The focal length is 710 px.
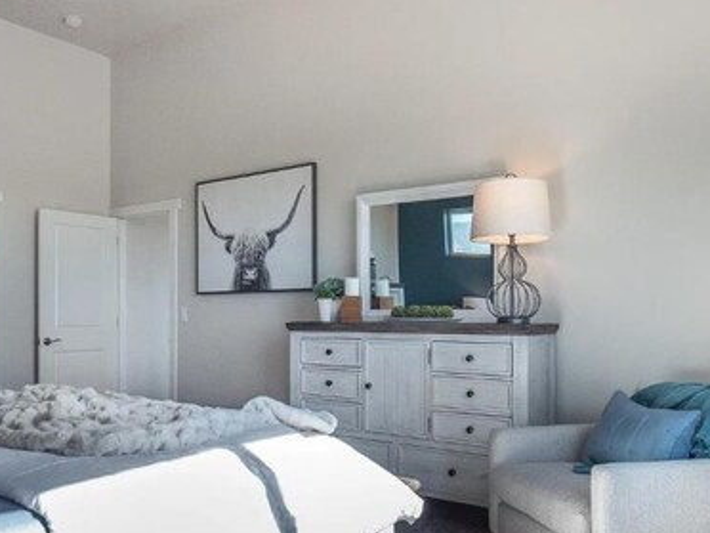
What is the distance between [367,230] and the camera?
4.26 m

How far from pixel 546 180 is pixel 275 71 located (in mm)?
2057

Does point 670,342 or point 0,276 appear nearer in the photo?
point 670,342

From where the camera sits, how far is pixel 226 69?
5.05 meters

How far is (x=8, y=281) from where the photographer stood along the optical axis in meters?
4.92

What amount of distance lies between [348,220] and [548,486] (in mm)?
2362

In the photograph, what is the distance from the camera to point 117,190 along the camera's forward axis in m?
5.66

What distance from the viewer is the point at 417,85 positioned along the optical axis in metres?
4.18

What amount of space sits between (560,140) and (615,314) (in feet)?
2.95

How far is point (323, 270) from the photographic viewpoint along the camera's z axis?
4.49 metres

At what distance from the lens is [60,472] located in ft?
4.31

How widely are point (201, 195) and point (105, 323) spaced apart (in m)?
1.35

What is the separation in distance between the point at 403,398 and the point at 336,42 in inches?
89.8

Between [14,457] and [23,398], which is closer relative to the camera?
[14,457]

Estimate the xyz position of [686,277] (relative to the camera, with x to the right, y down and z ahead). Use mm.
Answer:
(1475, 57, 3275)

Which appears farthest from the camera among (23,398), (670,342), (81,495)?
(670,342)

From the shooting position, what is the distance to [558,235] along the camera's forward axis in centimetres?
363

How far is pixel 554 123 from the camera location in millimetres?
3669

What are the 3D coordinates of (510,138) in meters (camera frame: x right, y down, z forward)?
(0.80, -0.66, 3.80)

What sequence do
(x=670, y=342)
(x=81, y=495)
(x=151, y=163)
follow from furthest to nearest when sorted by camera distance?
(x=151, y=163) → (x=670, y=342) → (x=81, y=495)

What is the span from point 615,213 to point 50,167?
13.1 ft

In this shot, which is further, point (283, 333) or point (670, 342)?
point (283, 333)

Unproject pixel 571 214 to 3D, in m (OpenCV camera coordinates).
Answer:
(1.06, -0.25, 3.60)
